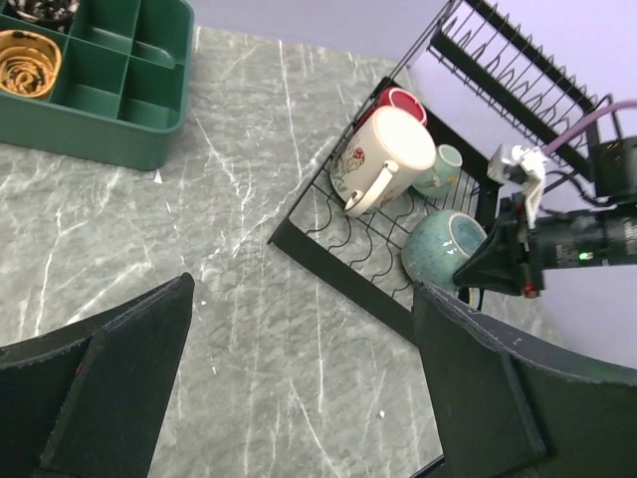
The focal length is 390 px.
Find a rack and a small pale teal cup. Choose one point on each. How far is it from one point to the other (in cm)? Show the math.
Rack: pixel (328, 274), depth ≈ 46.3 cm
Small pale teal cup: pixel (442, 169), depth ≈ 61.7 cm
Difference in the image plane ≈ 24.0 cm
Depth difference = 61.7 - 46.3 = 15.4 cm
Straight-line distance = sqrt(difference in the image plane^2 + depth difference^2) = sqrt(24.0^2 + 15.4^2) = 28.5 cm
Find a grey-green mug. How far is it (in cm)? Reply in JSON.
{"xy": [438, 244], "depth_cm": 48.9}
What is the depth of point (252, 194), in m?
0.516
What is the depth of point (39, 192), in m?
0.393
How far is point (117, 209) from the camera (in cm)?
42.3
